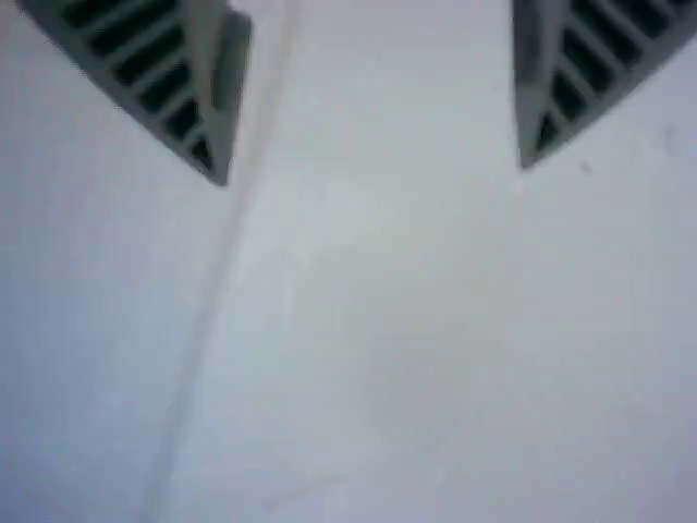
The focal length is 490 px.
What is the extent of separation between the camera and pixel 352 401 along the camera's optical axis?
17.0cm

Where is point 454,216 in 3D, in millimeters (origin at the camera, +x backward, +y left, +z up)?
(-156, -37, 12)

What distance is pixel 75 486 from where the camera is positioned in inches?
7.03

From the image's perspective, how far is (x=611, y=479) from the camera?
0.174m

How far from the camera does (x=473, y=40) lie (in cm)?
14.5

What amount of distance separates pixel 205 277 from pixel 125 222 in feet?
0.099

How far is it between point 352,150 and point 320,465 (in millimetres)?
109

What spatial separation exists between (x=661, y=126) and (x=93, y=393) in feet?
0.662

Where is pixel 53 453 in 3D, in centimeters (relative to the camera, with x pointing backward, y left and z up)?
(-17.6, 10.0, -7.0)

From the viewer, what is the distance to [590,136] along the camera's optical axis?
0.150m

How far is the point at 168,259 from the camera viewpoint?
0.160m

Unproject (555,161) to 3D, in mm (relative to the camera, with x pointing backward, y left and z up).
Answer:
(-151, -67, 28)

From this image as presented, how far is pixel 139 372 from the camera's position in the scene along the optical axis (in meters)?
0.169

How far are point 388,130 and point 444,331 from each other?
6.8 centimetres

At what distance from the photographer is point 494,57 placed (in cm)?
14.6

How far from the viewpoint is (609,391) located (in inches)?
6.60

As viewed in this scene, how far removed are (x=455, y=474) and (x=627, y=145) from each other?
12.2 cm

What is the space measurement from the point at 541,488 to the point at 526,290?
0.073 m
